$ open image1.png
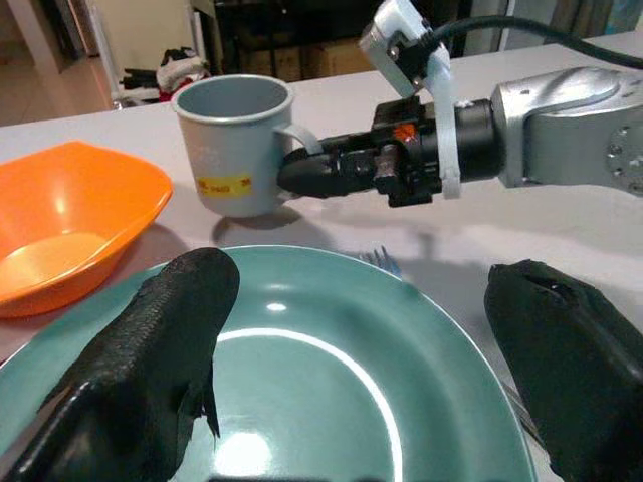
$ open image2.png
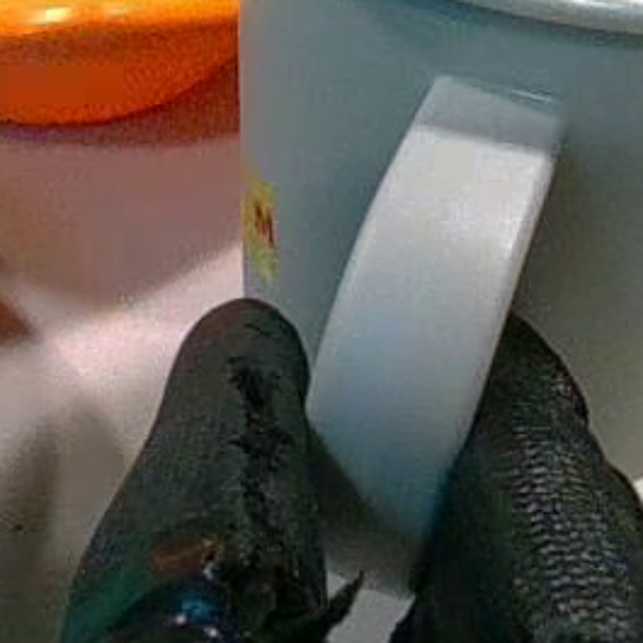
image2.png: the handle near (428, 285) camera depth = 6.7 centimetres
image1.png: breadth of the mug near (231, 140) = 7.1 centimetres
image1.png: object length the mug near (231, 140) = 10.6 centimetres
